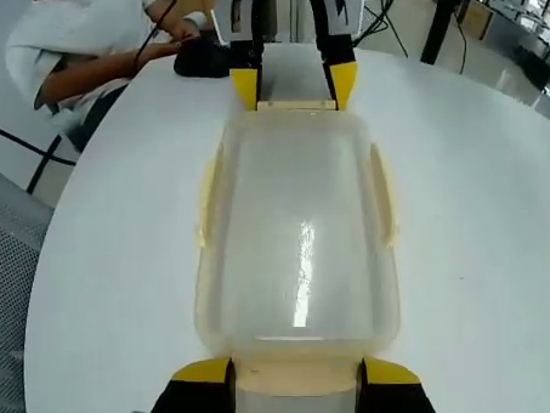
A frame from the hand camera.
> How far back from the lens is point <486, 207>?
16.6 cm
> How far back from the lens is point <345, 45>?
15.3 cm
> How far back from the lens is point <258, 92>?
18.8 cm
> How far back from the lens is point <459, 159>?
19.2 cm
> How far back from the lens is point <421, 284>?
14.0 cm
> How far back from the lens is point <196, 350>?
12.9 cm
